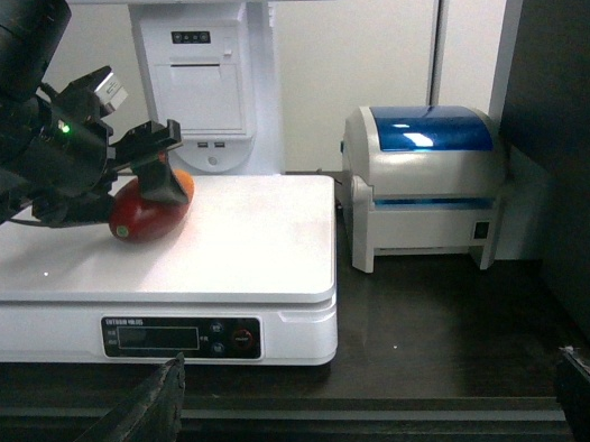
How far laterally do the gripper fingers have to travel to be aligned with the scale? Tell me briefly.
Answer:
8.9 inches to the left.
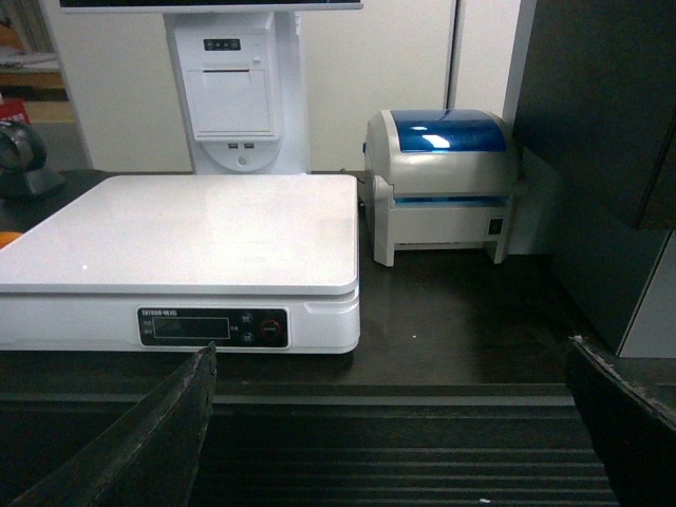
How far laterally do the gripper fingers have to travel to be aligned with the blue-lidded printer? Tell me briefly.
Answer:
3.7 inches to the right.
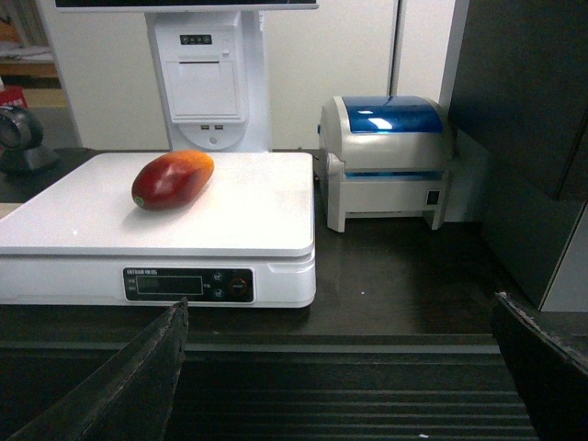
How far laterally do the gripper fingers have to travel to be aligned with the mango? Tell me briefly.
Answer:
6.0 inches to the left.
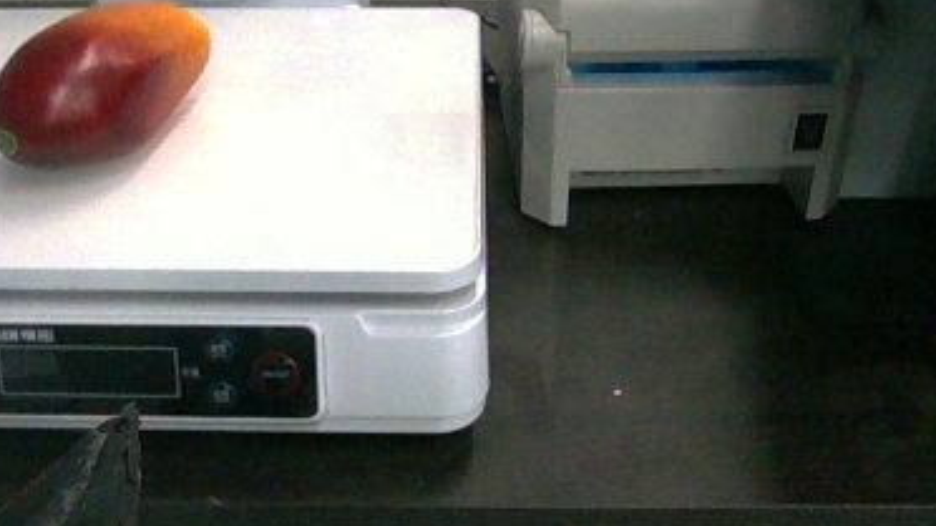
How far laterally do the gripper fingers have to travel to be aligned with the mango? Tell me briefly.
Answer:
6.1 inches to the left.
